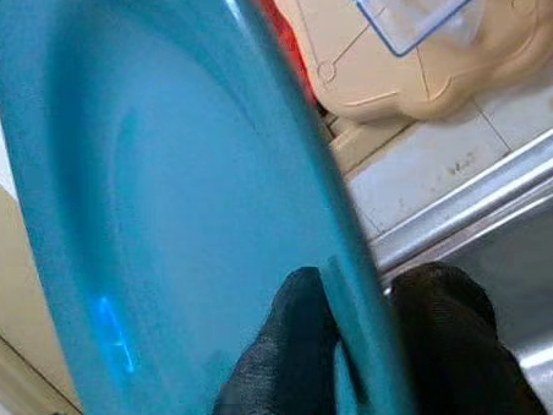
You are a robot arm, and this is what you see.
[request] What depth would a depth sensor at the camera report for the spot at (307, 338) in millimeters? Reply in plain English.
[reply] The spot at (307, 338) sits 70 mm from the camera.
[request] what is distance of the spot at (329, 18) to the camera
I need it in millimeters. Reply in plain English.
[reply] From where the picture was taken, the spot at (329, 18) is about 508 mm away.
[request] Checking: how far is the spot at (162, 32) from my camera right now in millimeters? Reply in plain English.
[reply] The spot at (162, 32) appears at a camera distance of 115 mm.
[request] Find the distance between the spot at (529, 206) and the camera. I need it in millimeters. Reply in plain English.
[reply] The spot at (529, 206) is at a depth of 422 mm.
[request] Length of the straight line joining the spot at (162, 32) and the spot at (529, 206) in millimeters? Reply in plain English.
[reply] The vector from the spot at (162, 32) to the spot at (529, 206) has a length of 398 mm.
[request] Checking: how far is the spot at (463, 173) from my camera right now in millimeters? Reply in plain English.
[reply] The spot at (463, 173) has a depth from the camera of 526 mm.
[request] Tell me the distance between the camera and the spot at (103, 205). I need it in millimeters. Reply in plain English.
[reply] The spot at (103, 205) sits 195 mm from the camera.
